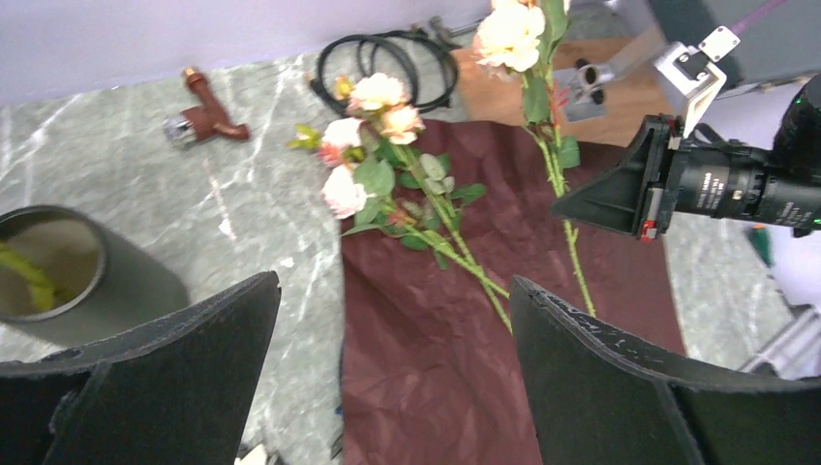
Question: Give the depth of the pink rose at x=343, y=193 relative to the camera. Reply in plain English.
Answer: Depth: 48.9 centimetres.

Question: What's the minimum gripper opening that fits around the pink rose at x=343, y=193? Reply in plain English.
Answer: It measures about 4.2 centimetres.

